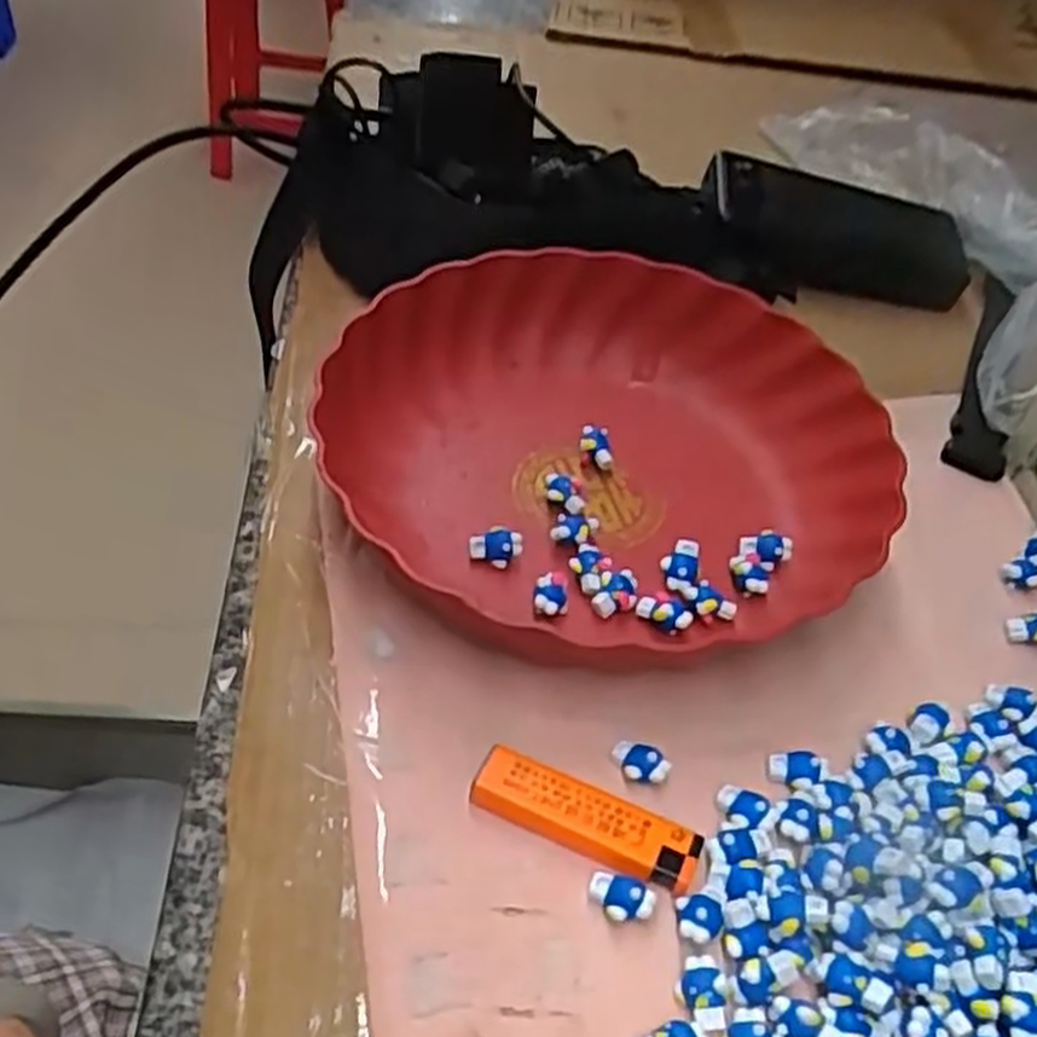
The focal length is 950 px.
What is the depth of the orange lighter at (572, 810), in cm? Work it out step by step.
Opposite edges: (477, 770), (697, 870)
Actual span: about 8.4 cm
Span in pixels = sqrt((697 - 477)^2 + (870 - 770)^2) = 242 px
Depth = focal length * actual span / span in pixels = 950 * 8.4 / 242 = 33.0 cm
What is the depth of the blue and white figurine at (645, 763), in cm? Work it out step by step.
Opposite edges: (615, 763), (670, 763)
Actual span: about 2.0 cm
Span in pixels = 670 - 615 = 55 px
Depth = focal length * actual span / span in pixels = 950 * 2.0 / 55 = 34.5 cm
